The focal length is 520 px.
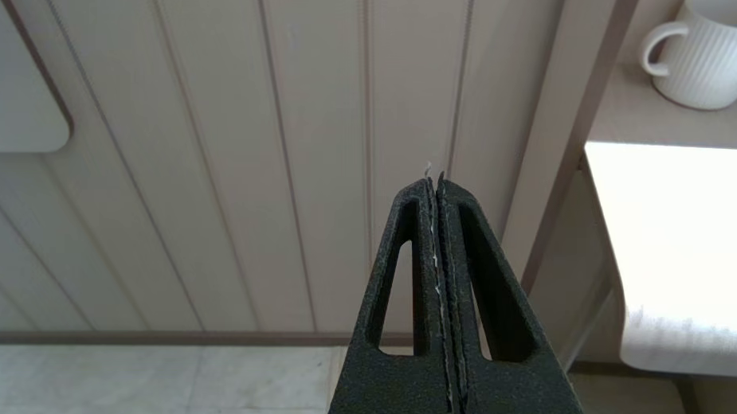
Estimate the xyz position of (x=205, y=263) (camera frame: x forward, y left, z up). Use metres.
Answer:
(1.002, 0.309, -0.108)

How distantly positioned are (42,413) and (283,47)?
972 millimetres

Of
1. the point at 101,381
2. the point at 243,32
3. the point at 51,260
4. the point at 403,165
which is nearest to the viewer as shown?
the point at 243,32

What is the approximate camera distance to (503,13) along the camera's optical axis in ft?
2.062

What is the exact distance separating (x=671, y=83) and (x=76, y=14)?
0.702m

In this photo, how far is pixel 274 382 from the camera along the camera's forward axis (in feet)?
3.742

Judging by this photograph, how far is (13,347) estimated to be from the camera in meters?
1.220

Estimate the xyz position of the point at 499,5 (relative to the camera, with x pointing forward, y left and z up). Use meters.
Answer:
(0.622, -0.158, 0.241)

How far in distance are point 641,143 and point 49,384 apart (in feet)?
4.102

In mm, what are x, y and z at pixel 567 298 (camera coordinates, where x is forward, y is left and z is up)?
(986, -385, -176)

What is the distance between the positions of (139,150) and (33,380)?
0.709 meters

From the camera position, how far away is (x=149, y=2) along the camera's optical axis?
2.078 feet

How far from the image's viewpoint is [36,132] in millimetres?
766

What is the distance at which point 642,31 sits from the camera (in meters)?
0.602

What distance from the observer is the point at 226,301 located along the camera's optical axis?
1092mm

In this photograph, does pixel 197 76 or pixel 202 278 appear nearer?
pixel 197 76

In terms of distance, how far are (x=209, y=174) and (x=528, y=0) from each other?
53.0 cm

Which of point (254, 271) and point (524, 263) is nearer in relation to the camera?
point (524, 263)

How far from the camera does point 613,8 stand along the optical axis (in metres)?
0.416

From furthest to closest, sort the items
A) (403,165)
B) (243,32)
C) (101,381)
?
(101,381) → (403,165) → (243,32)

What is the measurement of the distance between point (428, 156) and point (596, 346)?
0.645m

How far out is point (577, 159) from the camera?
531 millimetres

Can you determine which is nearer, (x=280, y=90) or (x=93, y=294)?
(x=280, y=90)
